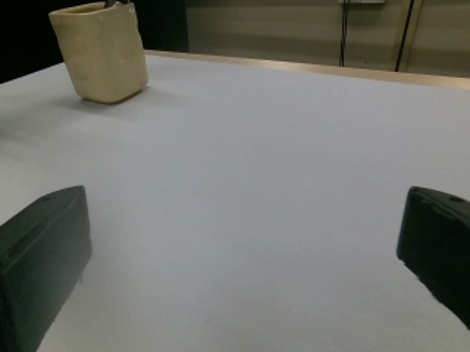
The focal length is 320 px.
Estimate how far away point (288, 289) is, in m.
0.167
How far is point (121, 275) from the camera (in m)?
0.186
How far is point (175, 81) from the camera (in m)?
0.461
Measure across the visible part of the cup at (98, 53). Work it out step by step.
Actual span ≈ 9.6 cm
Endpoints: (65, 60), (141, 45)
Apparent span = √((141 - 65)² + (60 - 45)²) = 77 px
